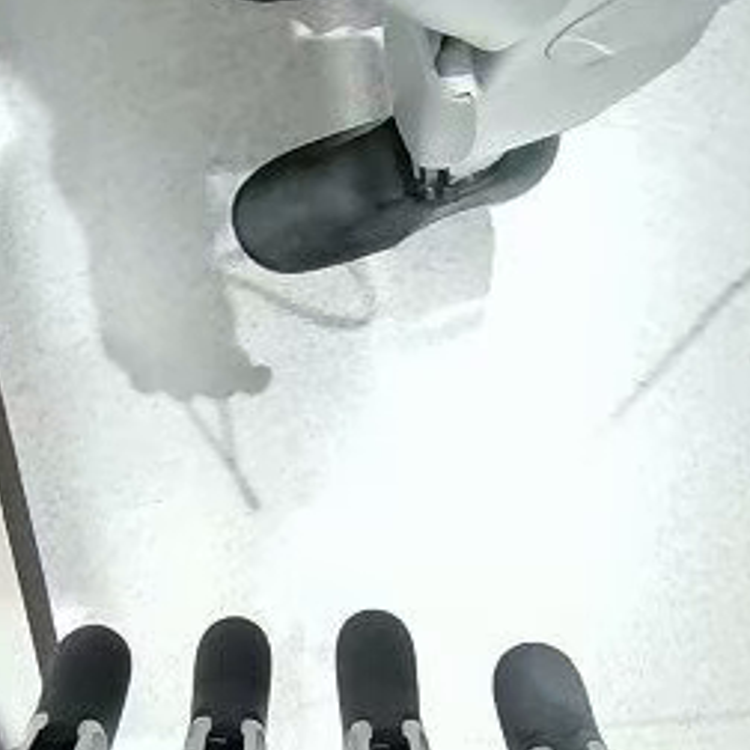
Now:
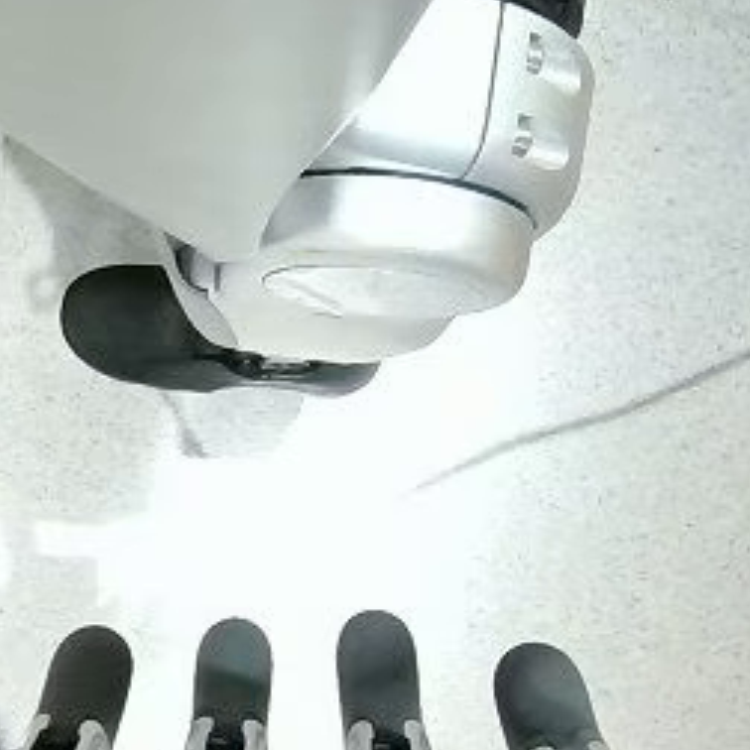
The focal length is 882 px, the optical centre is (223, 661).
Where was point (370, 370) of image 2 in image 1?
[557, 141]
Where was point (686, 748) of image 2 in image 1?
out of view
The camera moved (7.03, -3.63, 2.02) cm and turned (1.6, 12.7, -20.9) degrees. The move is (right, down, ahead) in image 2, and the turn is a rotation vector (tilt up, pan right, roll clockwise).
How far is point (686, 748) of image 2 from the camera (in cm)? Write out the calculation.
Match in image 1: out of view, so can't triangulate
Depth ≈ 53.8 cm
